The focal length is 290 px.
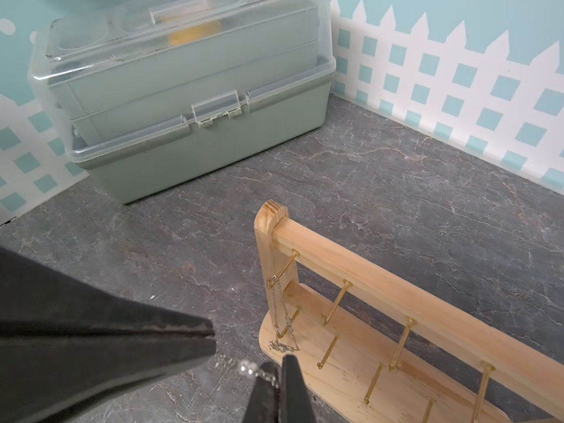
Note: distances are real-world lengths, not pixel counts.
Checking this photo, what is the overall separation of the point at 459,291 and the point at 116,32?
0.53 meters

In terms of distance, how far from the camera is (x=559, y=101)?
42.6 centimetres

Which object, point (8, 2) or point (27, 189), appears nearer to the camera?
point (8, 2)

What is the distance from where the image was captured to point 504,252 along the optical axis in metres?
0.39

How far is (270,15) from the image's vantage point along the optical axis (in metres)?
0.42

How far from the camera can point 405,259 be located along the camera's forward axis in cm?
39.3

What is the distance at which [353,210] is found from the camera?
44.9 centimetres

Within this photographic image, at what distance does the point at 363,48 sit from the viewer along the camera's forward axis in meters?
0.59

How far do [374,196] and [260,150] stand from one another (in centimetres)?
21.2

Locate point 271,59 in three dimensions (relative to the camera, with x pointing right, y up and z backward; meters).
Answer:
(-0.017, 0.214, -0.453)

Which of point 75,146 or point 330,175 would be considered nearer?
point 75,146

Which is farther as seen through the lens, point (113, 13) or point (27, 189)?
point (27, 189)

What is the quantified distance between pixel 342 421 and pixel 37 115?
0.64 meters

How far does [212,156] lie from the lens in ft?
1.61

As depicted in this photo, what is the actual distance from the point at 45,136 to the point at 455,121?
743 mm

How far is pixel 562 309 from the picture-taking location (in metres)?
0.34

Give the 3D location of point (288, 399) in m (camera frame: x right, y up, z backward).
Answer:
(0.002, -0.047, -0.077)
